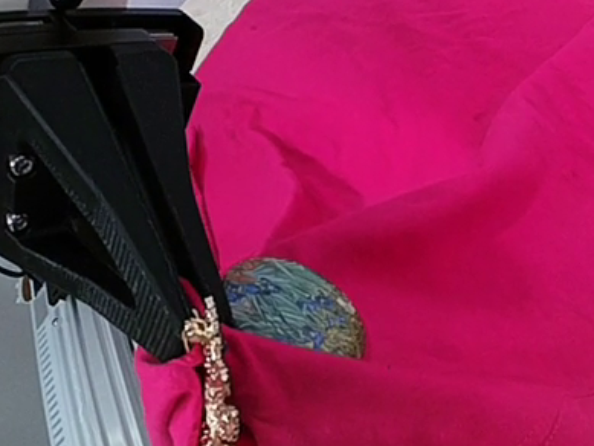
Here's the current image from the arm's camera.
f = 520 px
Operator: I'd like the distance from the camera to the surface at (290, 319). Use a full sentence.
Robot: By my estimate, the surface at (290, 319) is 13.3 cm from the camera.
Operator: I'd like the distance from the camera to the surface at (289, 109). Use a full sentence.
Robot: By my estimate, the surface at (289, 109) is 42.6 cm from the camera.
Operator: I'd like the distance from the camera to the surface at (98, 196). Use a full sentence.
Robot: By my estimate, the surface at (98, 196) is 10.7 cm from the camera.
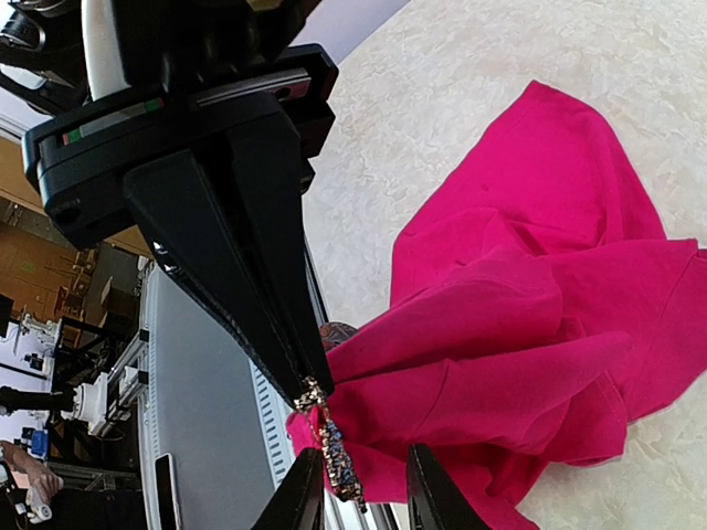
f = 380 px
Operator: I'd like the distance from the camera to the surface at (111, 401). Use a full sentence.
Robot: By my estimate, the surface at (111, 401) is 83.4 cm from the camera.
Operator: I'd like the distance from the camera to the surface at (605, 383). Use a full sentence.
Robot: By my estimate, the surface at (605, 383) is 18.7 cm from the camera.
Operator: I'd like the distance from the camera to the surface at (487, 203). Use a full sentence.
Robot: By my estimate, the surface at (487, 203) is 33.8 cm from the camera.
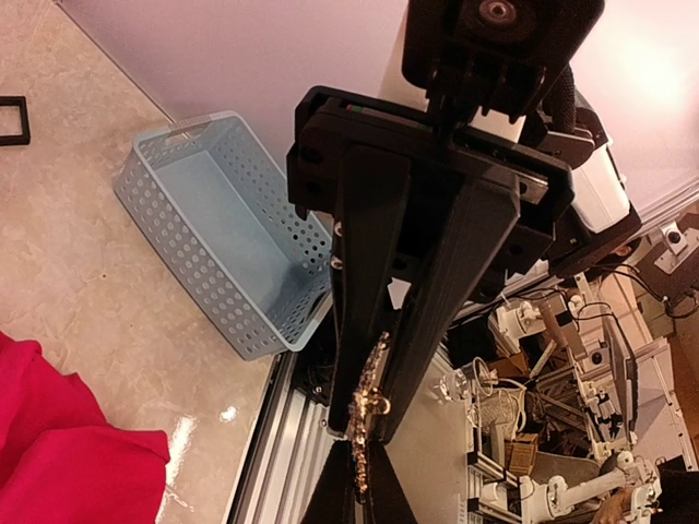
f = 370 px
Operator: I'd like the distance from the camera to the surface at (528, 170). Use a full sentence.
Robot: By my estimate, the surface at (528, 170) is 11.8 cm from the camera.
Operator: I'd like the distance from the camera to the surface at (613, 28). Use a full sentence.
Robot: By my estimate, the surface at (613, 28) is 39.4 cm from the camera.
Operator: I'd like the distance from the camera to the surface at (441, 423). Use a full sentence.
Robot: By my estimate, the surface at (441, 423) is 71.8 cm from the camera.
